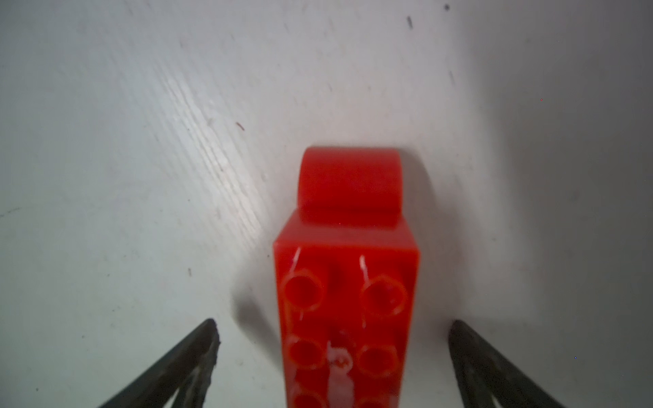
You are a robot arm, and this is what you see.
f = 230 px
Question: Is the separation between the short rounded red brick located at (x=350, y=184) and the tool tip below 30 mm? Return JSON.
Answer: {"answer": false}

